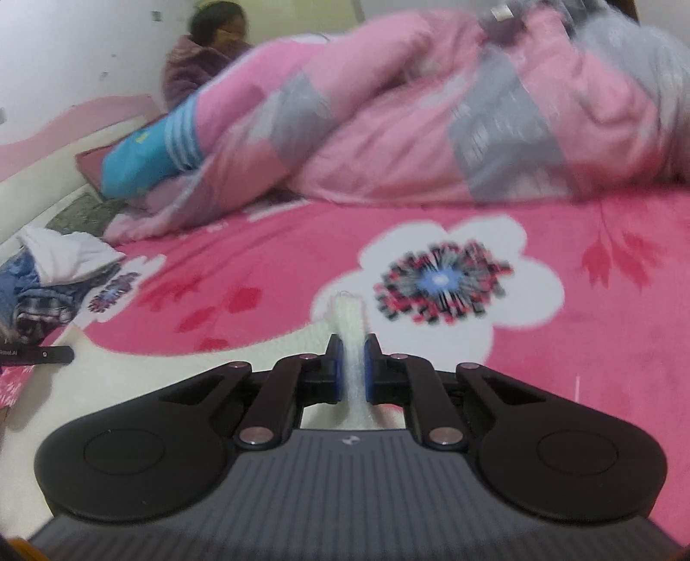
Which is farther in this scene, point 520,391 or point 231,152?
point 231,152

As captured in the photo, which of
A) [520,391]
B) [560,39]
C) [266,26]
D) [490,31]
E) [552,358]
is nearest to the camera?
[520,391]

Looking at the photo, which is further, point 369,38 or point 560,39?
point 369,38

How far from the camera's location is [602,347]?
18.0 centimetres

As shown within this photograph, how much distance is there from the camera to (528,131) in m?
0.336

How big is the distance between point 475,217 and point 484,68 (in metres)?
0.316

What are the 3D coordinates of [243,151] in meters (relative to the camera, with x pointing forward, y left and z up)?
(0.555, 0.201, 0.218)

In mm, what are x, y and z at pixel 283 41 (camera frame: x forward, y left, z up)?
(608, 159, 530)

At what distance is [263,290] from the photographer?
1.250 feet

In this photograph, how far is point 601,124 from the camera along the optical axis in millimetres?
294

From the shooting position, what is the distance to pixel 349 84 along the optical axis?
0.531 meters

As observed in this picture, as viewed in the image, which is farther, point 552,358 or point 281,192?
point 281,192

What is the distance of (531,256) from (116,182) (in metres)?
0.928

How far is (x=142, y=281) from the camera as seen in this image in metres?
0.500

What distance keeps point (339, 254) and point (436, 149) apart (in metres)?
0.197

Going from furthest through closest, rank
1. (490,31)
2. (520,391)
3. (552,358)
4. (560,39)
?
(490,31)
(560,39)
(552,358)
(520,391)

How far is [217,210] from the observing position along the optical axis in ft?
2.047

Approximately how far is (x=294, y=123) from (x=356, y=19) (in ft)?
5.189

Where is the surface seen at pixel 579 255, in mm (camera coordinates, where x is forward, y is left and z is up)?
(275, -238, 13)

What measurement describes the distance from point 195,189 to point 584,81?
69.1 centimetres

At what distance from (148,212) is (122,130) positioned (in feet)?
2.543

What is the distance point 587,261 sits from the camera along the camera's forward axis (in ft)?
0.863

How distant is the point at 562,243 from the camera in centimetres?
29.6
